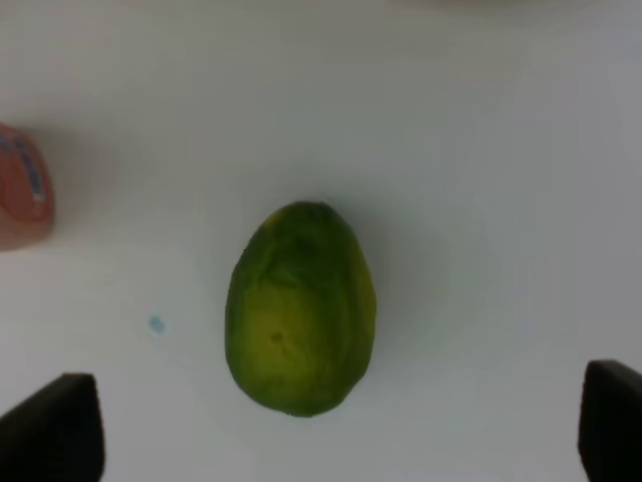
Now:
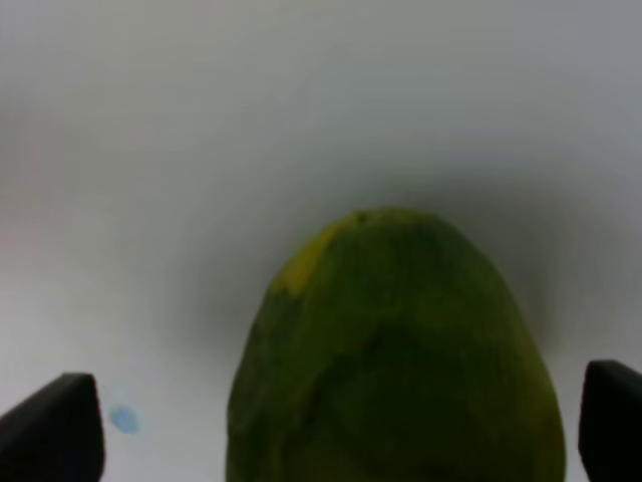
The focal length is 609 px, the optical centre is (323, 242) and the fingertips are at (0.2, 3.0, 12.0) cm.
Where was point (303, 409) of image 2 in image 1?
[264, 265]
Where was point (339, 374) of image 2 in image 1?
[278, 252]
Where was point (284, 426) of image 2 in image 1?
[256, 274]
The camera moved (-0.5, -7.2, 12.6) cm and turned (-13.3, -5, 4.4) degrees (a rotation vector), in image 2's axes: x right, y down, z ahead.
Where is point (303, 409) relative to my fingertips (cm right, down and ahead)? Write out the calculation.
Match in image 1: (264, 265)
Lens distortion: small
With the camera's turn undone = (264, 265) rotated by (13.3, 5, -4.4) degrees = (313, 125)
Shift in y = 125 - 409 = -284 px
Pixels from centre = 125 - 242 = -117 px
Depth = (focal length * move down - pixels from centre * move ahead) / shift = (609 * (-7.2) - (-117) * 12.6) / (-284) = (-4384.8 - (-1474.2)) / (-284) = -2910.6 / (-284) = 10.2 cm
Right of the camera = (x - centre x) * depth / focal length = (303 - 323) * 10.2 / 609 = -0.3 cm
Down from the camera = (y - centre y) * depth / focal length = (409 - 242) * 10.2 / 609 = 2.8 cm
From the fingertips = (right, down, depth) - fingertips = (-0.3, 2.8, 10.2) - (0.2, 3.0, 12.0) = (-0.5, -0.2, -1.8) cm
Would the fingertips close on that exact spot? yes
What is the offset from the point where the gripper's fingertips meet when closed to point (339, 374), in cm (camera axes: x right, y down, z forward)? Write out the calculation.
Match in image 1: (278, 252)
Lens distortion: small
With the camera's turn undone = (278, 252) rotated by (13.3, 5, -4.4) degrees = (326, 110)
Shift in y = 110 - 374 = -264 px
Pixels from centre = 110 - 242 = -132 px
Depth = (focal length * move down - pixels from centre * move ahead) / shift = (609 * (-7.2) - (-132) * 12.6) / (-264) = (-4384.8 - (-1663.2)) / (-264) = -2721.6 / (-264) = 10.3 cm
Right of the camera = (x - centre x) * depth / focal length = (339 - 323) * 10.3 / 609 = 0.3 cm
Down from the camera = (y - centre y) * depth / focal length = (374 - 242) * 10.3 / 609 = 2.2 cm
From the fingertips = (right, down, depth) - fingertips = (0.3, 2.2, 10.3) - (0.2, 3.0, 12.0) = (0.1, -0.8, -1.7) cm
Would the fingertips close on that exact spot? maybe
